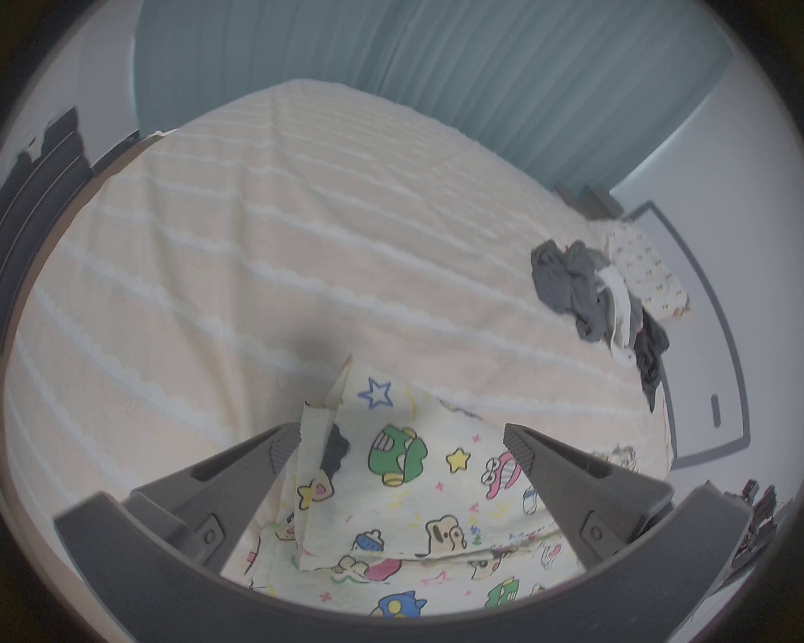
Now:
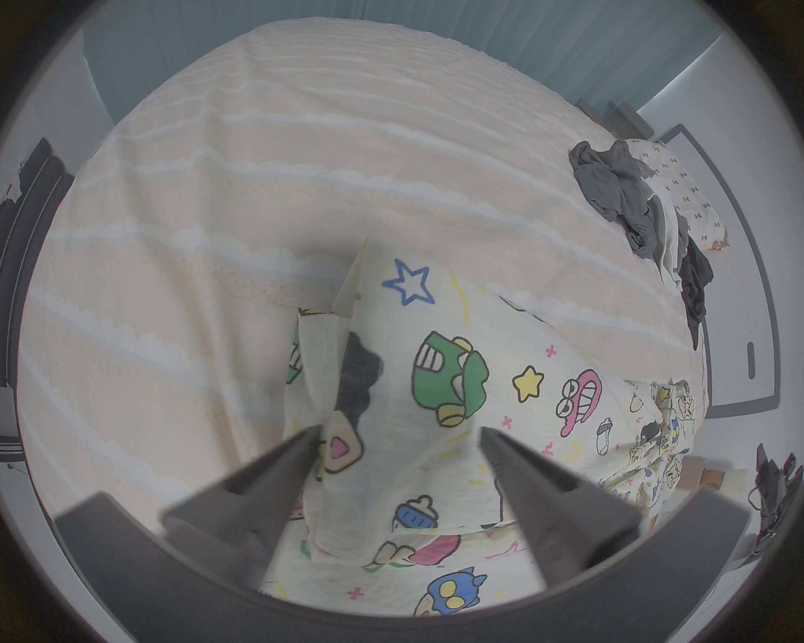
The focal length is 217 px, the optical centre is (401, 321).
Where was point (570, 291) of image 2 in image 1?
[506, 387]
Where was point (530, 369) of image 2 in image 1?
[460, 450]
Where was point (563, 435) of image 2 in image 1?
[488, 497]
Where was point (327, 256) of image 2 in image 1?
[323, 363]
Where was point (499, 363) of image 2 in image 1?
[436, 446]
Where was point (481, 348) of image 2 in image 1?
[423, 436]
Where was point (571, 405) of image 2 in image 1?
[494, 476]
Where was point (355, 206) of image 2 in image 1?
[345, 323]
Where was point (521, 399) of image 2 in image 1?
[452, 471]
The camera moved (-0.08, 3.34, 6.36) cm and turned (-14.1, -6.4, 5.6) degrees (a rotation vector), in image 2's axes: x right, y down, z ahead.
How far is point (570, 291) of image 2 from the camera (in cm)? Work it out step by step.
Same point in image 1: (506, 387)
Lens distortion: too large to triangulate
Estimated depth ≈ 16.8 cm
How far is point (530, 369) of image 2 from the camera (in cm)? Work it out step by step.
Same point in image 1: (460, 450)
Lens distortion: too large to triangulate
Estimated depth ≈ 12.1 cm
